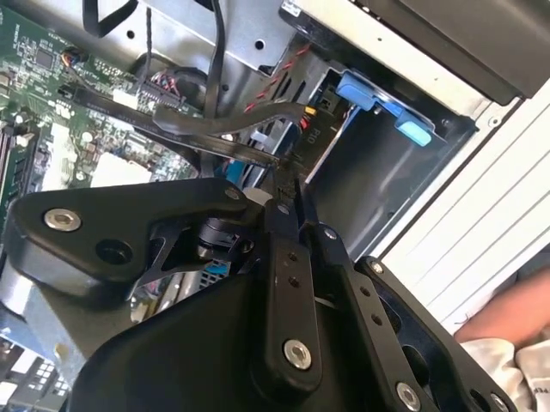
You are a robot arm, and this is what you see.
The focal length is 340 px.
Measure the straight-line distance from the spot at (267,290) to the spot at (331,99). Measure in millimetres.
The distance is about 103 millimetres.
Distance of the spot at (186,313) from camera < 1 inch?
No
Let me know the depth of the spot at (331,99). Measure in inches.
The camera is 6.0 inches from the spot at (331,99).
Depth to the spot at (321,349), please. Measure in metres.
Estimated at 0.077 metres.
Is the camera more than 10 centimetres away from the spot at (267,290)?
No
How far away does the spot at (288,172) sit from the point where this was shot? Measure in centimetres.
Roughly 14.7 centimetres.
